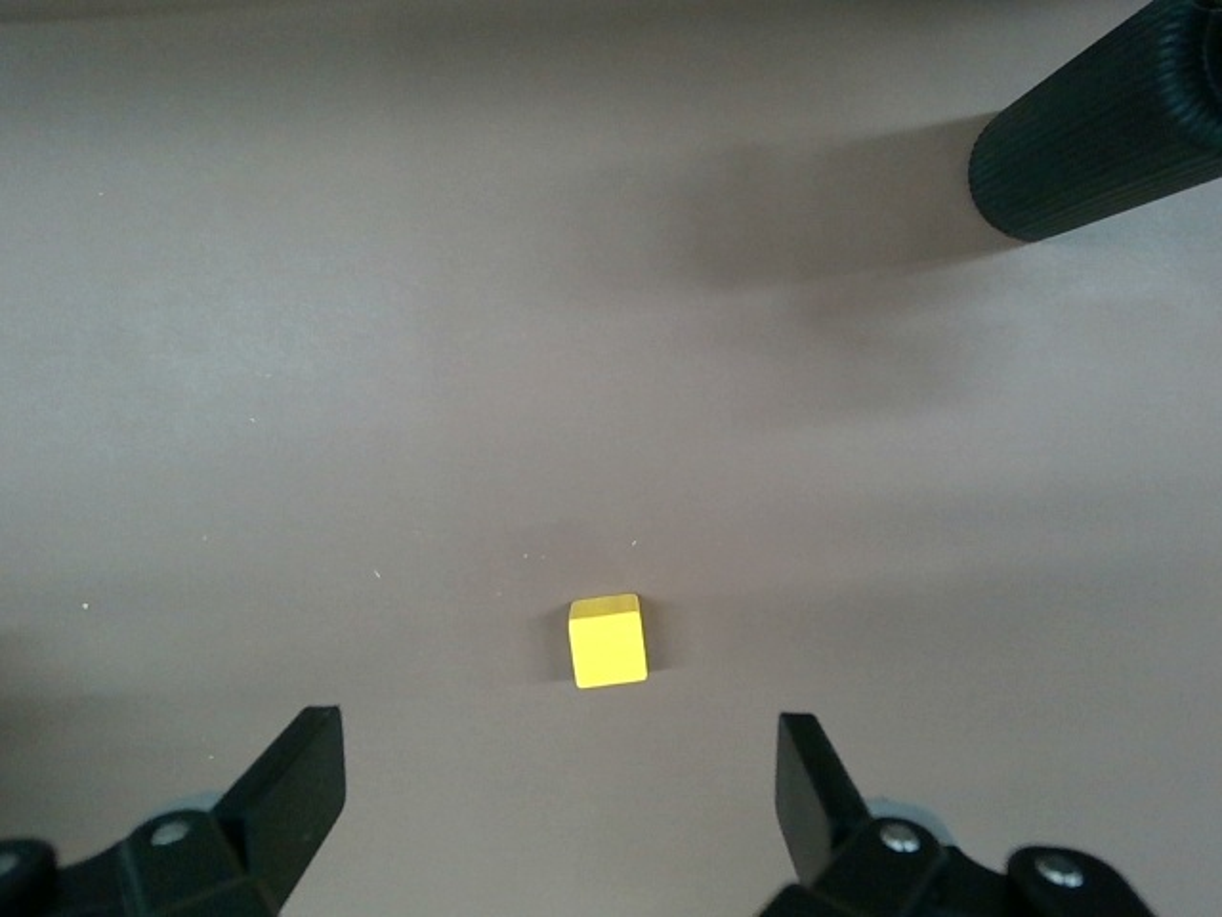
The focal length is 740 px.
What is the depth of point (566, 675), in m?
0.555
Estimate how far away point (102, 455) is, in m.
0.536
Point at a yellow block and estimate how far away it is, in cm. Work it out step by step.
Pixel: (608, 640)
Edge pixels: (602, 596), (612, 685)
Span in pixels = sqrt((612 - 602)^2 + (685 - 596)^2) = 90 px
Physical span: about 6.3 cm
Distance = focal length * physical span / span in pixels = 740 * 6.3 / 90 = 51.8 cm
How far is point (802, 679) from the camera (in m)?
0.556
